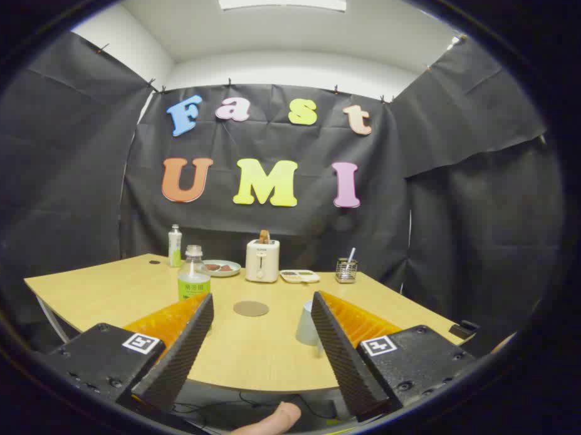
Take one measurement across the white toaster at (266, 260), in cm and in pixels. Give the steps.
Physical span ≈ 12.7 cm
Edge pixels: (246, 259), (278, 261)
Span in pixels = √((278 - 246)² + (261 - 259)²) = 32 px
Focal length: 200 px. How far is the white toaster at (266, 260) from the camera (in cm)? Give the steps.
Distance = focal length × physical span / span in pixels = 200 × 12.7 / 32 = 79.4 cm
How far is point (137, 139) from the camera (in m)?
1.072
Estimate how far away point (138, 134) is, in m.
1.073
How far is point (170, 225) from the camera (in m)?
1.084
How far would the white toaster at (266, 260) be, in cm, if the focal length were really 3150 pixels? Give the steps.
Distance = focal length × physical span / span in pixels = 3150 × 12.7 / 32 = 1250.2 cm
